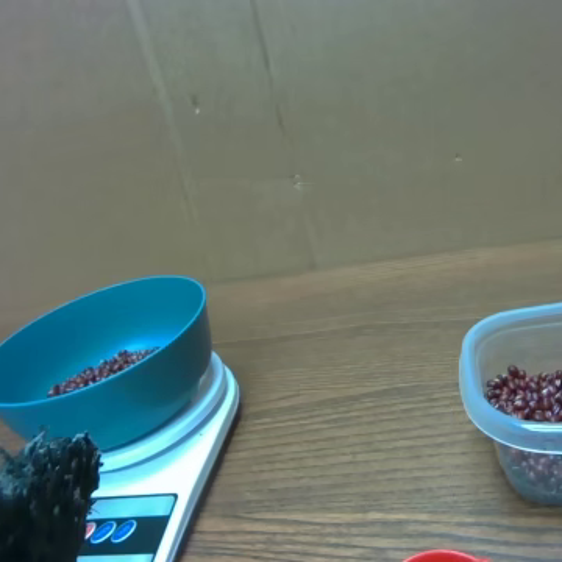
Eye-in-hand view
### Does the scale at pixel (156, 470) lie closer than 23 cm to the tips of the claw?
No.

### How far off are the gripper fingertips from the bowl at pixel (139, 314)? A rough figure will do. Tell me briefly.
I estimate 40 cm.

